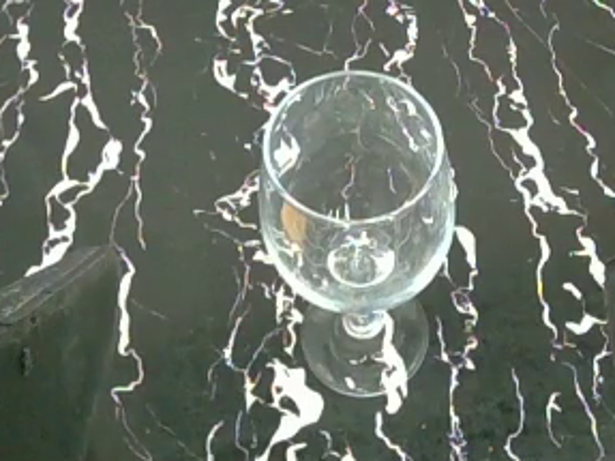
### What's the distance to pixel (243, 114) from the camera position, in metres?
0.536 m.

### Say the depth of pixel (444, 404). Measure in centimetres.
44.5 cm.

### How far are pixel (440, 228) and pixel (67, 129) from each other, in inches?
12.2 in.

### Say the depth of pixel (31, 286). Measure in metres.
0.121 m.

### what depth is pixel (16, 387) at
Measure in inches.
4.4 in.

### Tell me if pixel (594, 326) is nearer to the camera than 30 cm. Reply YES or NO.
NO.

